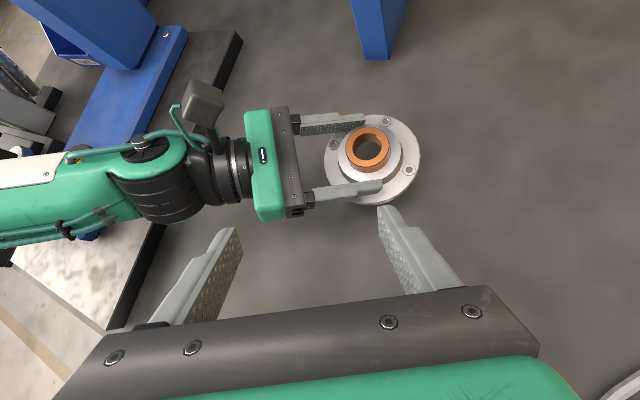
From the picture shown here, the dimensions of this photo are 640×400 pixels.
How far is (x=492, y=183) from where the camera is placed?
31.0cm

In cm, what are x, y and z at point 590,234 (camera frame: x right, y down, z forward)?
(27.2, 3.5, 26.7)

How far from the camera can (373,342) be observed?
0.205 feet

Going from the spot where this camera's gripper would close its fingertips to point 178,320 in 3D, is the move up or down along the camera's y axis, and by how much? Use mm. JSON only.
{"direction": "down", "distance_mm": 25}

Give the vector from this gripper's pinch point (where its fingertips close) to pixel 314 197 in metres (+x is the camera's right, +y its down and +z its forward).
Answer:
(0.002, -0.021, 0.102)

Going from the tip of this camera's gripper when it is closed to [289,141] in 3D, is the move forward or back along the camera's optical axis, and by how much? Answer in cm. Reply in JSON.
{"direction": "forward", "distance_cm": 10.6}

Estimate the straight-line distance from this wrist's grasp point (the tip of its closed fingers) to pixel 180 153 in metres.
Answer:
0.156

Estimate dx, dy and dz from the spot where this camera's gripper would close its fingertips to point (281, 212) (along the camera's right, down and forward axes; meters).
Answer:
(-0.031, -0.007, 0.098)

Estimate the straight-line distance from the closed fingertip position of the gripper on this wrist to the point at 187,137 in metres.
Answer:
0.141

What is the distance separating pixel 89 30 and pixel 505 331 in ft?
2.098

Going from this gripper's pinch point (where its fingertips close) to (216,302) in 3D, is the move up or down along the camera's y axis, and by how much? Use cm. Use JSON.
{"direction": "down", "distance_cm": 2.8}

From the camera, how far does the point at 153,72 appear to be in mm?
502

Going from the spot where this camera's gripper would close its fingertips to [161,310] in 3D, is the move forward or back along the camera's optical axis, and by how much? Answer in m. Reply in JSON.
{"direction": "back", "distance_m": 0.063}

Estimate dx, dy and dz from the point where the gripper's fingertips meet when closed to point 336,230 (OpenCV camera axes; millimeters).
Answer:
(29, 22, 195)

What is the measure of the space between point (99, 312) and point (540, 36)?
74.6 cm

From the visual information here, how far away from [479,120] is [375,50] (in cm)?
17.8

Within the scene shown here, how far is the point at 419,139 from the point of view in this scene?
0.354 m

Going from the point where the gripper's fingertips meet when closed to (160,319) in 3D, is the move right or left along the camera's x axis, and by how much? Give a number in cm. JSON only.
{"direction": "left", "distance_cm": 5.1}

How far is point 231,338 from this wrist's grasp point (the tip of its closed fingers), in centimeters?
9.7

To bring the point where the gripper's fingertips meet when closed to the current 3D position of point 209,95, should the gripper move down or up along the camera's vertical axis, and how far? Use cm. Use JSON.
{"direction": "up", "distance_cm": 9.4}
